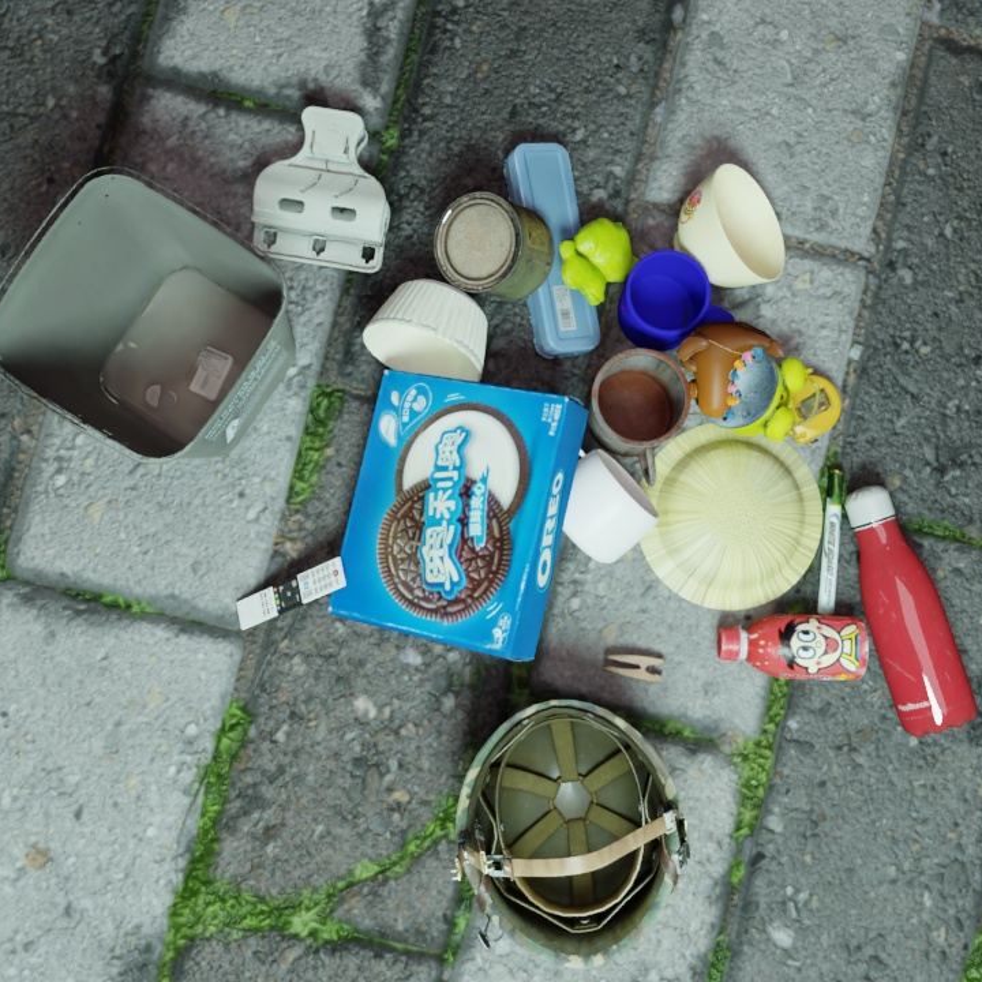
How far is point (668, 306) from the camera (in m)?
1.15
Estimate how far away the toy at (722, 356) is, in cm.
113.4
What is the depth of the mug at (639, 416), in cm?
117.2
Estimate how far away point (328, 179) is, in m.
1.14
